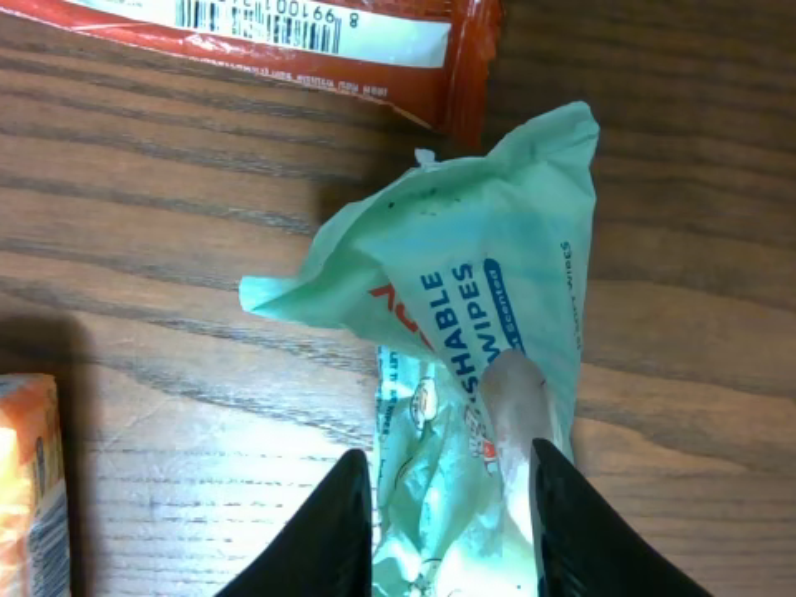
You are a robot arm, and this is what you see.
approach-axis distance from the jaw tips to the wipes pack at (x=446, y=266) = 1.0 inches
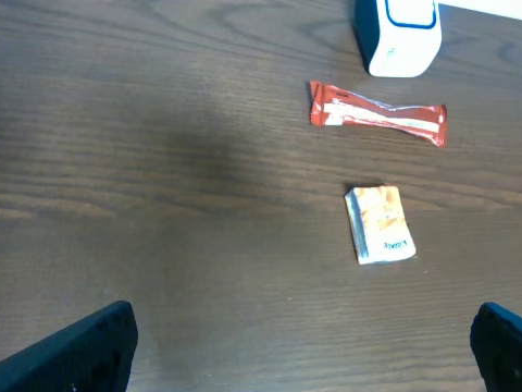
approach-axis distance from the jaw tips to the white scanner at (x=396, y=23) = 14.9 inches
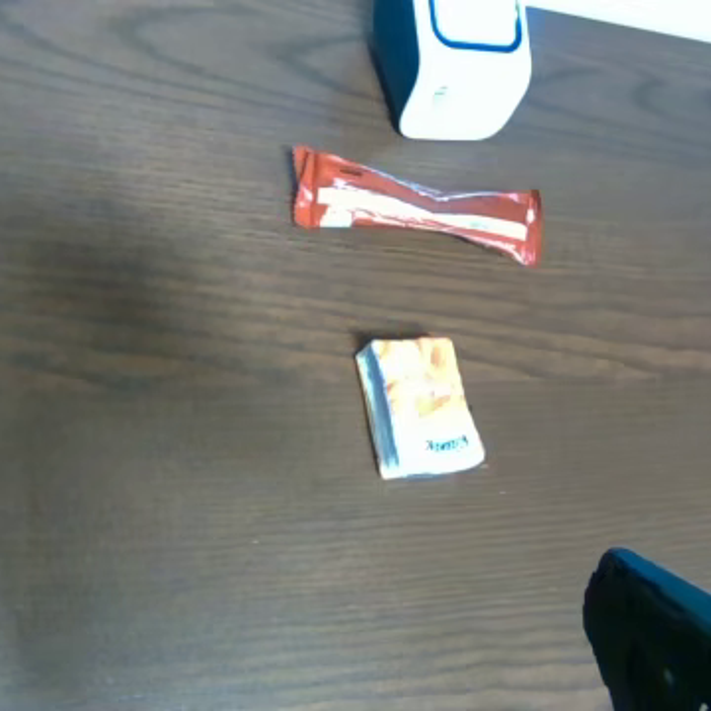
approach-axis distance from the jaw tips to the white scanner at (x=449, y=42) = 14.9 inches
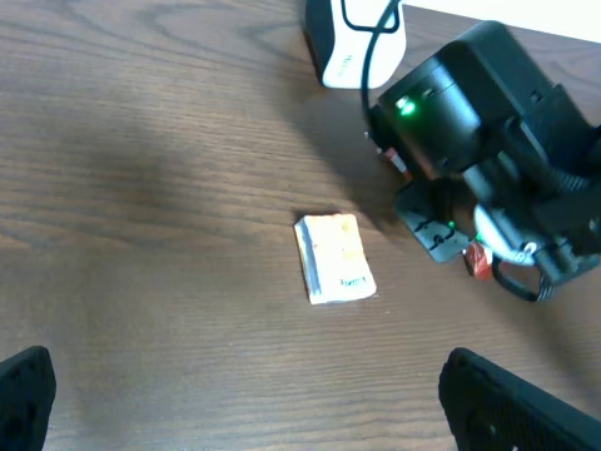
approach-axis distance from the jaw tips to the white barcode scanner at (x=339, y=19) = 14.9 inches
